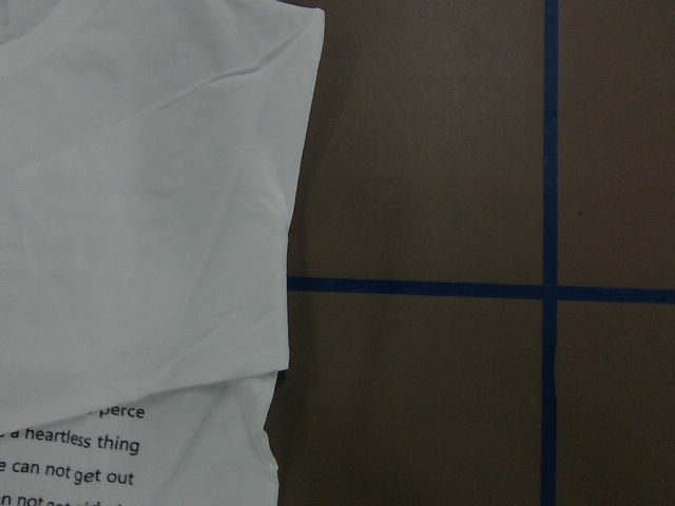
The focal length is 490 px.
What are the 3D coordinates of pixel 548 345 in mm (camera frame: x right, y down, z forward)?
(145, 65, 338)

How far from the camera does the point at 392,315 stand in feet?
1.123

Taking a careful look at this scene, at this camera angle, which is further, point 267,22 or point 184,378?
point 267,22

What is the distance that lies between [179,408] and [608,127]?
363 millimetres

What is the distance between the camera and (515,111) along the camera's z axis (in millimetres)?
355

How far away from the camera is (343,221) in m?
0.350

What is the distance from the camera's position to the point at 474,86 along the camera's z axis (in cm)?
35.8

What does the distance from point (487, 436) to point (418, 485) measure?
58 mm

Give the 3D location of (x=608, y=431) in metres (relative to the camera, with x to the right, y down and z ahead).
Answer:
(0.183, 0.123, 0.331)

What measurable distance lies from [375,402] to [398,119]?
0.202 m

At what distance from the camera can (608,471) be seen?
328 millimetres

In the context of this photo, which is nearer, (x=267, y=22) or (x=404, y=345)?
(x=404, y=345)

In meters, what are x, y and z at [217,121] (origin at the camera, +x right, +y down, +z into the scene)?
(-0.089, -0.095, 0.357)

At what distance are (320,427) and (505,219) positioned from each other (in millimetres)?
195

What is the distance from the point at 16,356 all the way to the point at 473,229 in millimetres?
335

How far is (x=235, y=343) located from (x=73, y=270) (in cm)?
13.0

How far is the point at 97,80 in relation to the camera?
36.5 cm

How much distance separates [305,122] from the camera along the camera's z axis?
1.172ft

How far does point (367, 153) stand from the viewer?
355mm

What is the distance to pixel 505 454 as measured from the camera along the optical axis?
1.085ft

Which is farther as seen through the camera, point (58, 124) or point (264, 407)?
point (58, 124)
